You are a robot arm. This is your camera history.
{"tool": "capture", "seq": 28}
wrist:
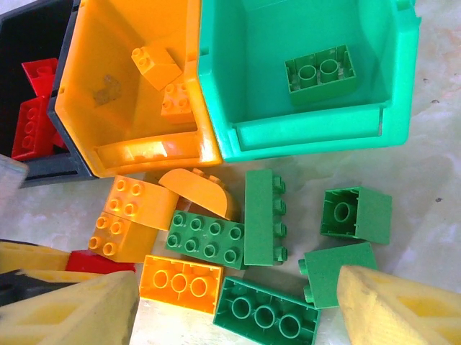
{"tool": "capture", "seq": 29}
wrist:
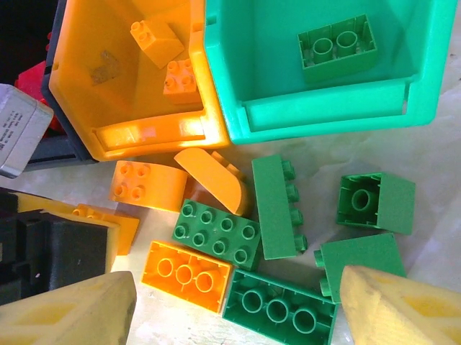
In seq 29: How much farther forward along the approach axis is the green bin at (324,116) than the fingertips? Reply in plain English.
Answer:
About 0.098 metres, forward only.
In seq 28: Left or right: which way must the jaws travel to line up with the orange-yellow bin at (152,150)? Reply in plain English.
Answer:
Left, judging by the image.
